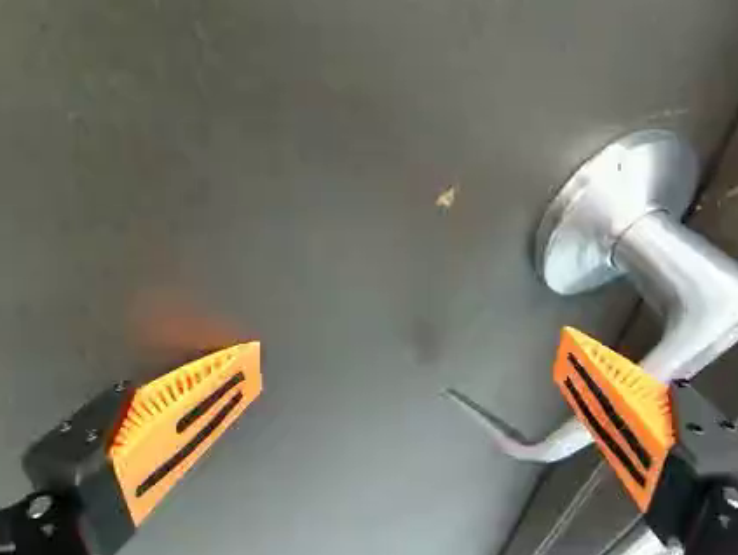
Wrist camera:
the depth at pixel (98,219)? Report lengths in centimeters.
Approx. 11.0 centimeters.
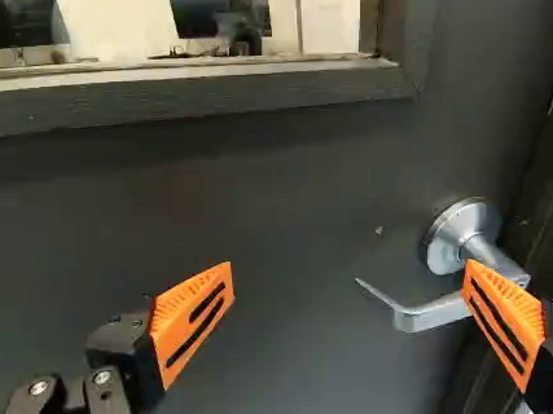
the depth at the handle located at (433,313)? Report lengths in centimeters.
Approx. 21.3 centimeters.
